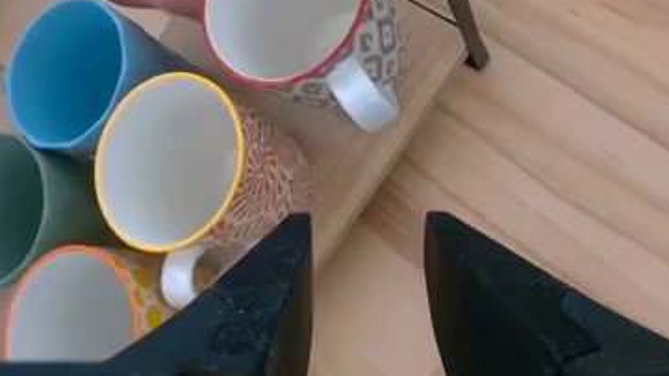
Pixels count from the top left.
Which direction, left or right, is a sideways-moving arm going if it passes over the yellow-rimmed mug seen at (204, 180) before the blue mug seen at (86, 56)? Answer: Left
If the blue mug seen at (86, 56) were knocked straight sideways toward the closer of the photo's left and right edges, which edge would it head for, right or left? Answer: Left
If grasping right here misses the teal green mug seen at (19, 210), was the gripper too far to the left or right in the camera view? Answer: Right
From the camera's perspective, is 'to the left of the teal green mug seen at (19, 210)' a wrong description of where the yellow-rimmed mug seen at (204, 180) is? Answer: Yes
